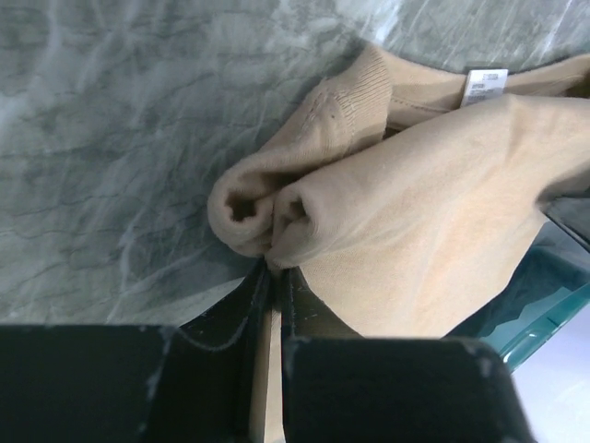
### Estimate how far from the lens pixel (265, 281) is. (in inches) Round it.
5 inches.

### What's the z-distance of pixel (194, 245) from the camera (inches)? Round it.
5 inches.

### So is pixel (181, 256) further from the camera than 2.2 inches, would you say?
Yes.

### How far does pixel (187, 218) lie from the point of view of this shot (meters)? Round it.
0.11 meters.

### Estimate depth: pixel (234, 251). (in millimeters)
135 millimeters.

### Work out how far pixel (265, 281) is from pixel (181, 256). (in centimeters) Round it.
3 centimeters.

